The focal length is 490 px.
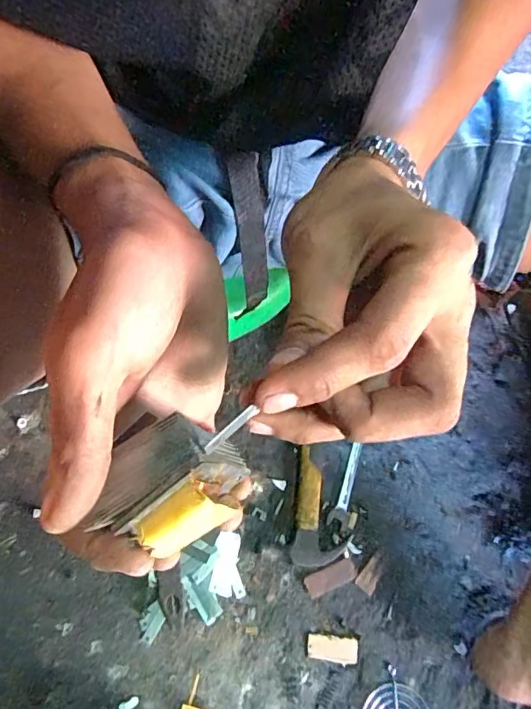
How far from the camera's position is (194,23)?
0.780ft

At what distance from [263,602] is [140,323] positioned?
1.502 ft

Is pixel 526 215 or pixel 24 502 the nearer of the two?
pixel 526 215

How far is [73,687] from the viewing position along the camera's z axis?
469 millimetres

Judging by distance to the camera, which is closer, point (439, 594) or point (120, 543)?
point (120, 543)

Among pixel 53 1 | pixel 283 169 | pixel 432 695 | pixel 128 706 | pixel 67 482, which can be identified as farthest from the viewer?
pixel 432 695

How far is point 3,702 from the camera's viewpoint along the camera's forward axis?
1.481 feet

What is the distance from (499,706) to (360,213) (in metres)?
0.563

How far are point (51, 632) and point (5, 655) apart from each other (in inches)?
1.91

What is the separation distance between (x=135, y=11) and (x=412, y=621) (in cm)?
59.4

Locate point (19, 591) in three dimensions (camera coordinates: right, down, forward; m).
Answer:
(-0.265, 0.255, 0.494)

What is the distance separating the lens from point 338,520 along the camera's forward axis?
578mm

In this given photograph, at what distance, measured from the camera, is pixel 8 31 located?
24.1 cm

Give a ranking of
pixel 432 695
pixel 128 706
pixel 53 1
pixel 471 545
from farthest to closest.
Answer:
pixel 471 545, pixel 432 695, pixel 128 706, pixel 53 1

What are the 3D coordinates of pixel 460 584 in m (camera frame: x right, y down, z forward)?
(0.214, 0.260, 0.576)

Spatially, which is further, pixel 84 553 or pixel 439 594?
pixel 439 594

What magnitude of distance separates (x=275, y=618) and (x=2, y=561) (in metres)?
0.301

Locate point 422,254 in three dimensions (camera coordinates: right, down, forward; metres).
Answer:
(0.055, -0.036, 0.188)

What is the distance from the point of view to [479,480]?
2.028 ft

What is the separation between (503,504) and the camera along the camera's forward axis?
2.015ft

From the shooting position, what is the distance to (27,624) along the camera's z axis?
48.3cm

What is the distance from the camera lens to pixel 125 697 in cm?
47.1

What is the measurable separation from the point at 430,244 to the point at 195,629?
18.77 inches
